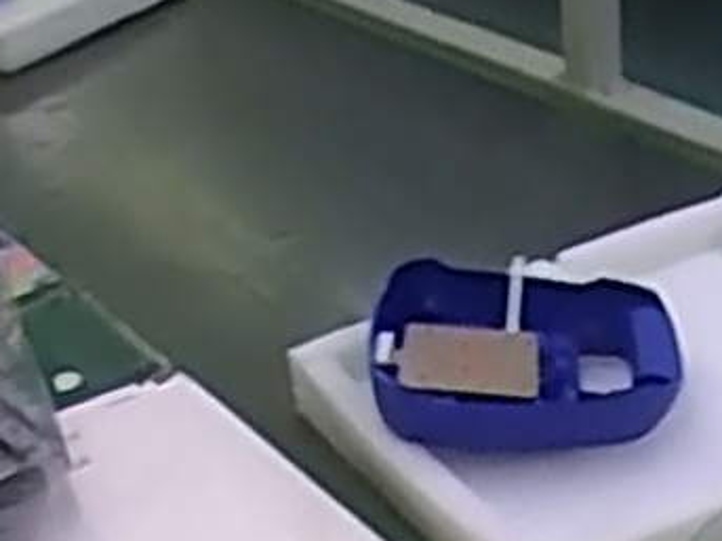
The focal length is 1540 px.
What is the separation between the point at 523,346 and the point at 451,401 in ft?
0.295

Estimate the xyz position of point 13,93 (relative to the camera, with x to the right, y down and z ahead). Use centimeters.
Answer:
(-33.2, -16.9, 150.8)

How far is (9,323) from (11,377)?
36 millimetres

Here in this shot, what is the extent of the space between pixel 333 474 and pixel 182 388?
113 mm

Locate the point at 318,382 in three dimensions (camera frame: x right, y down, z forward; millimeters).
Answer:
(-25, 68, 939)

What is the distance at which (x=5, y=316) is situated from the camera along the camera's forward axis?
832 millimetres

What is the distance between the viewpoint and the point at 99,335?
3.383 ft

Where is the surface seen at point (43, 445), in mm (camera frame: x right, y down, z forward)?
(-168, 93, 825)

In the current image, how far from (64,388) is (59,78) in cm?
57.0

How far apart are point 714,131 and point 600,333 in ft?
1.834

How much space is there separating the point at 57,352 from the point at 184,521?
20.1cm

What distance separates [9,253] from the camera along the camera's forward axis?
1.173 metres

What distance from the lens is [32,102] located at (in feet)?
5.005

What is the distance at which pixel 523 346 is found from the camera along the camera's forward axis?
924 mm

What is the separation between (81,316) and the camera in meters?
1.033

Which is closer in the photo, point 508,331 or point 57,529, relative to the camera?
point 57,529

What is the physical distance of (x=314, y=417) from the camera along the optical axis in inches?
37.14

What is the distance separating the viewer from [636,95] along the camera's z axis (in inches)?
56.29

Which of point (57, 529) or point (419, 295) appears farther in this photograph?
point (419, 295)

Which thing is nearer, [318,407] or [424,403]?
[424,403]

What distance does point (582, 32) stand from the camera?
1.339 metres
